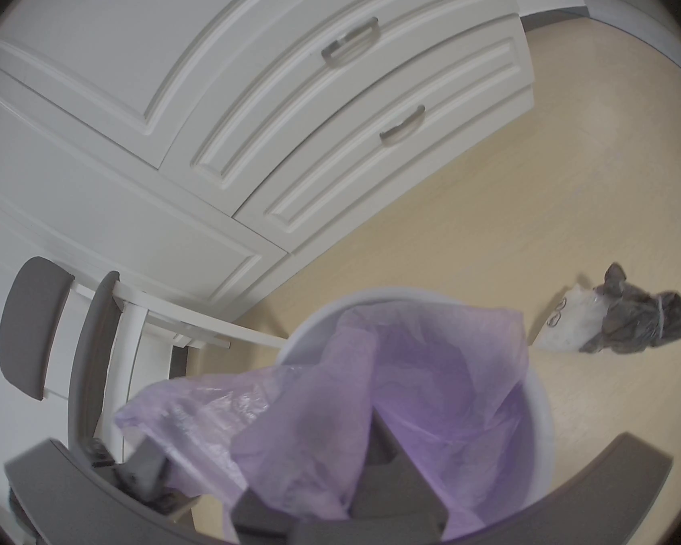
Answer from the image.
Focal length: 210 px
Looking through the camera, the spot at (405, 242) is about 0.447 metres away.
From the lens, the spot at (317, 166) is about 0.391 metres away.
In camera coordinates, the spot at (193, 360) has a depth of 0.899 metres.
